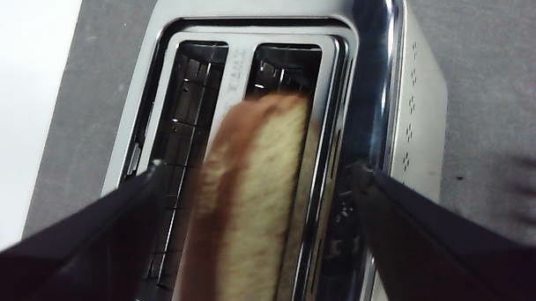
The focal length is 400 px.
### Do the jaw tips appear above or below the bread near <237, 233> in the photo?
above

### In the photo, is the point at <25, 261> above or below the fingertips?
below

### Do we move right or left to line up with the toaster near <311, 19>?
right

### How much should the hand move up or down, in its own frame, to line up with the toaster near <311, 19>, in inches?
up 1.5 inches

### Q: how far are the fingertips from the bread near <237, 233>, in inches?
0.8 inches

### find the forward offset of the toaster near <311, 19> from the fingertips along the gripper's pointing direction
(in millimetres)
75 millimetres

